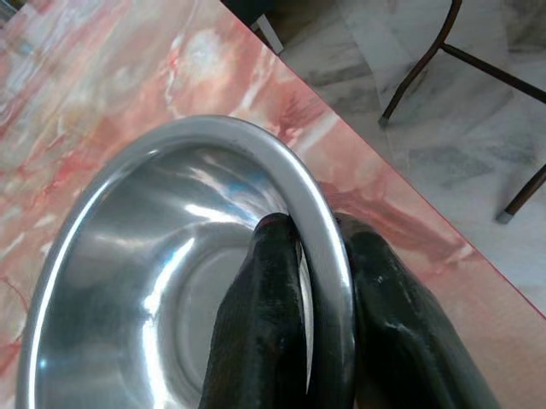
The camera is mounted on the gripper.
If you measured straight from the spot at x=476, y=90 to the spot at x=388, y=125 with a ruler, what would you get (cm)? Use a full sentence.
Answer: The straight-line distance between the spot at x=476, y=90 and the spot at x=388, y=125 is 25.1 centimetres.
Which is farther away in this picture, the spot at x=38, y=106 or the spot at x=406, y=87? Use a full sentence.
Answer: Of the pair the spot at x=38, y=106 and the spot at x=406, y=87, the one farther out is the spot at x=406, y=87.
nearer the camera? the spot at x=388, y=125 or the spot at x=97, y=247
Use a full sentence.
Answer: Between the spot at x=388, y=125 and the spot at x=97, y=247, the one closer to the camera is the spot at x=97, y=247.
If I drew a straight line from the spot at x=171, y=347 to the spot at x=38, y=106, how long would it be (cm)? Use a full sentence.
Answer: Measured in 3D, the distance from the spot at x=171, y=347 to the spot at x=38, y=106 is 36.9 centimetres.
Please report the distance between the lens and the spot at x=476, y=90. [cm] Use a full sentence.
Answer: The camera sees the spot at x=476, y=90 at a depth of 95.1 centimetres.
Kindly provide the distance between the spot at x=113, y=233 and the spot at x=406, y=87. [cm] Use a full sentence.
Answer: The actual distance between the spot at x=113, y=233 and the spot at x=406, y=87 is close to 100.6 centimetres.
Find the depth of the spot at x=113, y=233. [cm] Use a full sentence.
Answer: The spot at x=113, y=233 lies at roughly 14.2 centimetres from the camera.
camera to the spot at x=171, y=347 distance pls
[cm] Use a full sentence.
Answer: The range from the camera to the spot at x=171, y=347 is 14.3 centimetres.
